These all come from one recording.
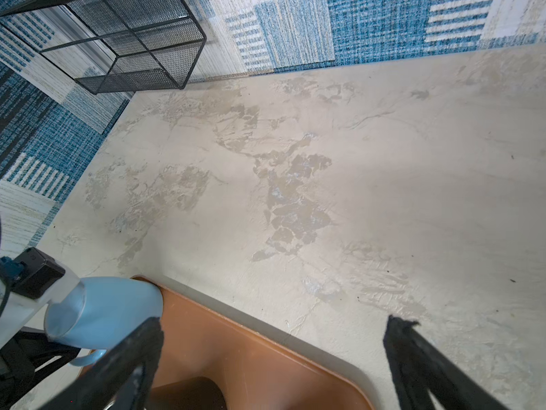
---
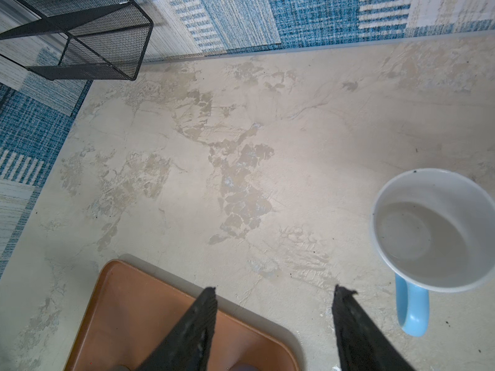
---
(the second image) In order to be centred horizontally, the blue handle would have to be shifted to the left.
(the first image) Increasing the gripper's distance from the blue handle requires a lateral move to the right.
